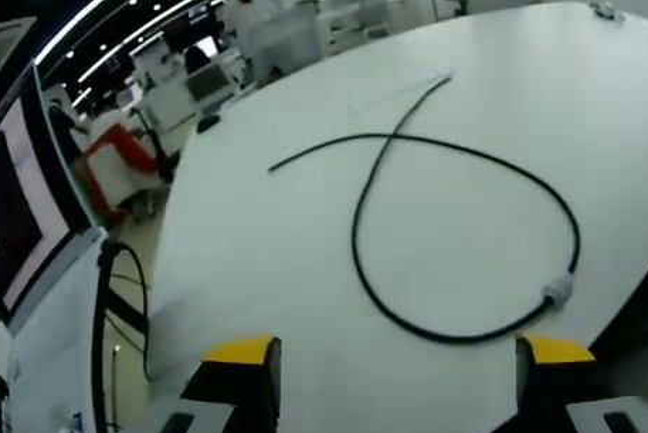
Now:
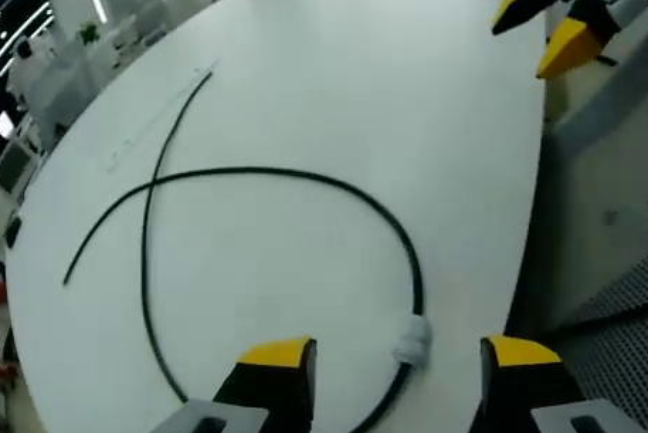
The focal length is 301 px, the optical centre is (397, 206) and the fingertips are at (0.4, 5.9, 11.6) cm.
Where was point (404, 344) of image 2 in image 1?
[554, 285]
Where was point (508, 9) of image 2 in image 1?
out of view
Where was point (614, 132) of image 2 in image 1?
out of view
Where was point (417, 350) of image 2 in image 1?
[562, 293]
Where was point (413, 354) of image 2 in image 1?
[558, 294]
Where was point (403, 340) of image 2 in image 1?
[554, 282]
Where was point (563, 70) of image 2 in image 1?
out of view
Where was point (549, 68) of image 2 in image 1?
out of view
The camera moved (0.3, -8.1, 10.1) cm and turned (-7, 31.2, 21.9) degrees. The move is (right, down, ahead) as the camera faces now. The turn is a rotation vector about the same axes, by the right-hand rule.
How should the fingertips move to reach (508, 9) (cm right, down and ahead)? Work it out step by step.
In image 1: out of view, so can't triangulate
Depth ≈ 18.6 cm
Right of the camera ≈ 8.7 cm
Down from the camera ≈ -15.4 cm
Offset = (right, down, depth) - fingertips = (8.7, -15.4, 18.6) - (0.4, 5.9, 11.6) = (8.3, -21.3, 7.0) cm
Is that point where the fingertips would close? no
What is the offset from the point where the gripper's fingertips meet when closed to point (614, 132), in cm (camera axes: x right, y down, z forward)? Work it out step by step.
In image 1: out of view, so can't triangulate
Depth ≈ 21.1 cm
Right of the camera ≈ 19.4 cm
Down from the camera ≈ -6.6 cm
Offset = (right, down, depth) - fingertips = (19.4, -6.6, 21.1) - (0.4, 5.9, 11.6) = (19.0, -12.5, 9.5) cm
Is that point where the fingertips would close? no
